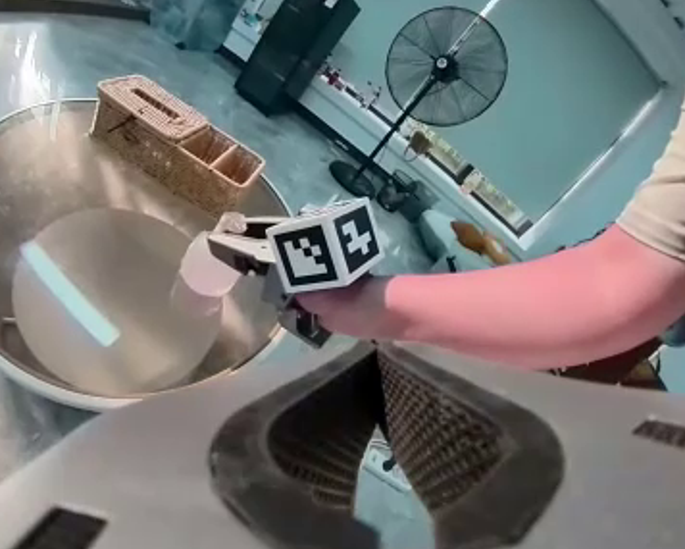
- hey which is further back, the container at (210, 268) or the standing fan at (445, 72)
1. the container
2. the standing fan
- 2.
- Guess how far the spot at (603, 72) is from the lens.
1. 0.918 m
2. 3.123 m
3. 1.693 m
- 3.
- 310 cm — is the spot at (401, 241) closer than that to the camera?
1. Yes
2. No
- 1.
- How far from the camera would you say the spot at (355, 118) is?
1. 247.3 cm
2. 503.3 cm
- 1.
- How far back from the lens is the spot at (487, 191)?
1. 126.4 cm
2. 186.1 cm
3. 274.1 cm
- 3.
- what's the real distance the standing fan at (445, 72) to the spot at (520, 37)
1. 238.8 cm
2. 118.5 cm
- 2.
